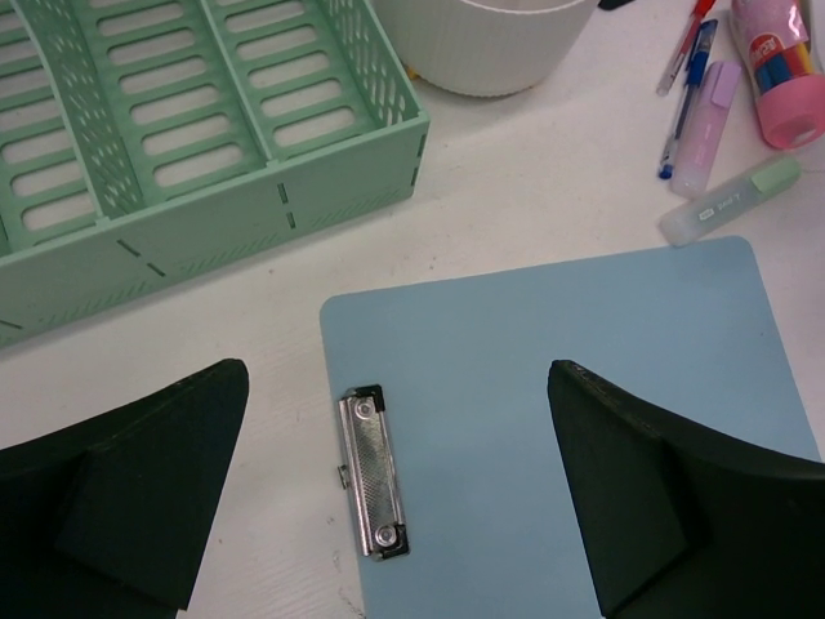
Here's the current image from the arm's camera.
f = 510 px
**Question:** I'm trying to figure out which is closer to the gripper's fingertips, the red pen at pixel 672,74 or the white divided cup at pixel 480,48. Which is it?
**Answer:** The white divided cup

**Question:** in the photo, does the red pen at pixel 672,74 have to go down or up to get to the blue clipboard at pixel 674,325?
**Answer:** Down

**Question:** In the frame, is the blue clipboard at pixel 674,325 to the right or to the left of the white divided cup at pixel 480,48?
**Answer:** Right

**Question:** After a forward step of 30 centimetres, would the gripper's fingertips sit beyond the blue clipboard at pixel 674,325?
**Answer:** Yes

